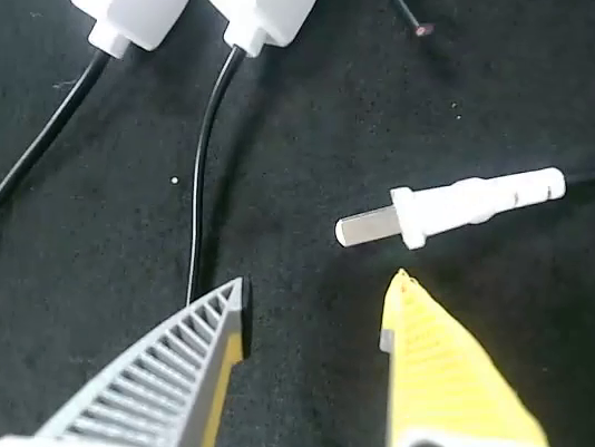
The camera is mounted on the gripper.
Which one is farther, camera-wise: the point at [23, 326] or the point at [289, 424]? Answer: the point at [23, 326]
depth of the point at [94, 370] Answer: 16.3 cm
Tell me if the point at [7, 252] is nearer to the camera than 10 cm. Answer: no
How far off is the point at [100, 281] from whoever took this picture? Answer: 16.6 cm
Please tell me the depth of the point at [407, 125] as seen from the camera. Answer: 14.5 cm
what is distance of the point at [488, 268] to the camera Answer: 13.5 cm
